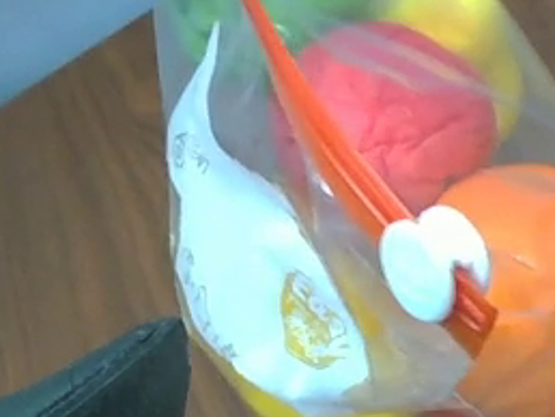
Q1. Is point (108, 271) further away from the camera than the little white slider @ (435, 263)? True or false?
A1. true

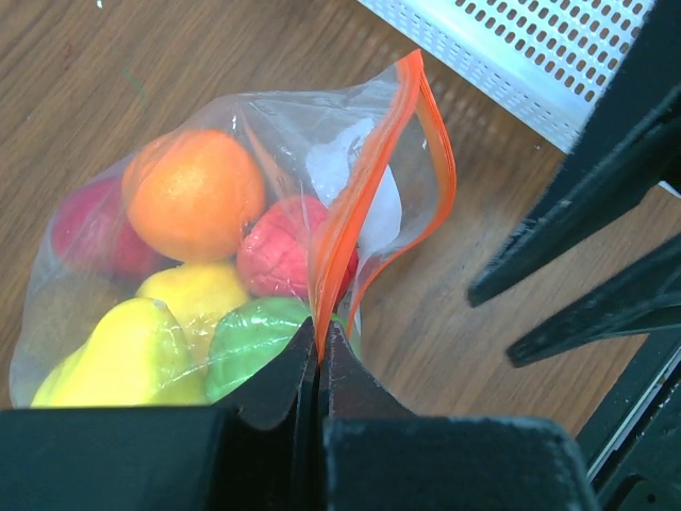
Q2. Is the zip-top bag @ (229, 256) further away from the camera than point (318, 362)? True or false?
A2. true

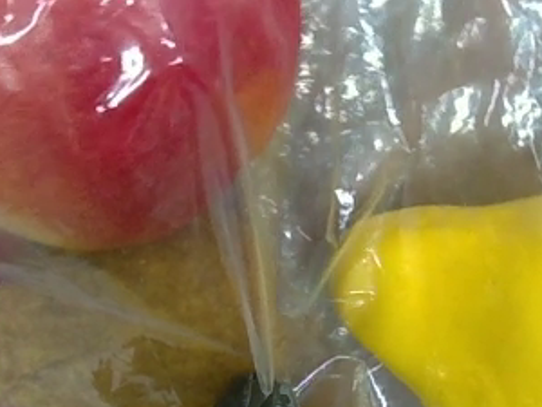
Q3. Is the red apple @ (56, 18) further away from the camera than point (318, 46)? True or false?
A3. false

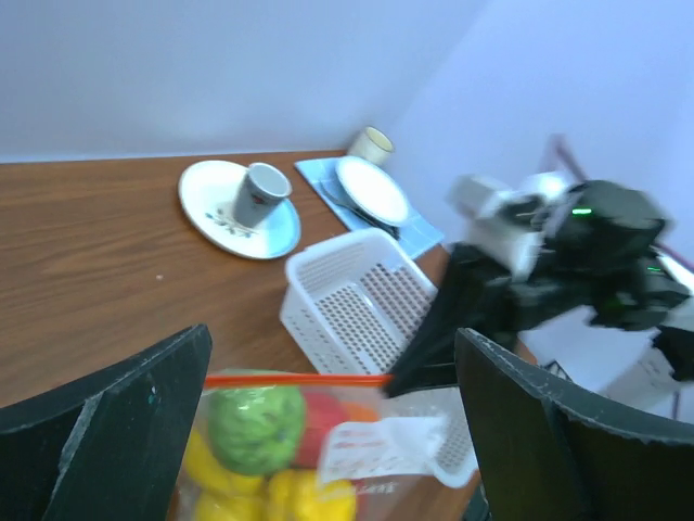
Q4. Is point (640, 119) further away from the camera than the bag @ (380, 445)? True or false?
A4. true

